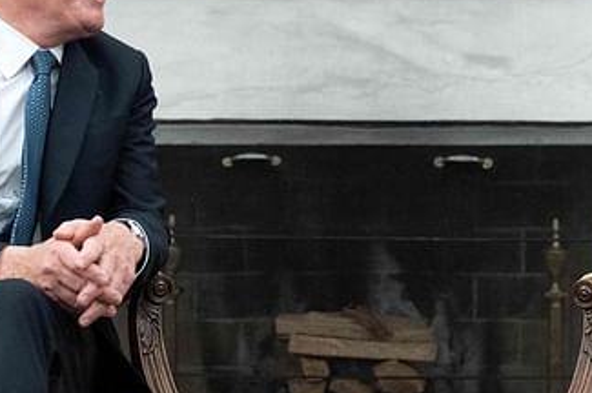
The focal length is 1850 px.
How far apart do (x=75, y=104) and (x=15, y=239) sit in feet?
0.72

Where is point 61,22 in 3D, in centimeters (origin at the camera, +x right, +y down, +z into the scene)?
(-34, -26, 274)

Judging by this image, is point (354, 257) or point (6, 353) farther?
point (354, 257)

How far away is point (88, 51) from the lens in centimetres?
281

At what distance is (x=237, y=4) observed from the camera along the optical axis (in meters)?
4.48

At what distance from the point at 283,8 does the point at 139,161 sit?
1.74 meters

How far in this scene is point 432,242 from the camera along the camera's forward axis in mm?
4394

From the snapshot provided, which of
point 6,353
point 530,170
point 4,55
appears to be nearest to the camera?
point 6,353

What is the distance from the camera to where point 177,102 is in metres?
4.50

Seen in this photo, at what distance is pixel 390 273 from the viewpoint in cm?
442

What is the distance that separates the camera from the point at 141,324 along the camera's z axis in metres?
2.67

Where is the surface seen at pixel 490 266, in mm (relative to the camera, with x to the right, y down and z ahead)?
(465, 167, 4408)

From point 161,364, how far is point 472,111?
1986 millimetres

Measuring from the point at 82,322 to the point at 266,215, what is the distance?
195cm

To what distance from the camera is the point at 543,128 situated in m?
4.43

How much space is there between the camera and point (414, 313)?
4418mm

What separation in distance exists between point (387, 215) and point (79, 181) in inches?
70.4

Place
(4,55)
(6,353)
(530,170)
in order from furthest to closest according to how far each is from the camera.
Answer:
1. (530,170)
2. (4,55)
3. (6,353)

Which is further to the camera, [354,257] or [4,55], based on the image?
[354,257]

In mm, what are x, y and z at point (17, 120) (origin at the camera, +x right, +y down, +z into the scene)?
(-404, -110, 2707)

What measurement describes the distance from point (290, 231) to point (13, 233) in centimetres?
180

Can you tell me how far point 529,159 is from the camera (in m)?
4.40

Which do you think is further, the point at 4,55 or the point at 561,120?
the point at 561,120
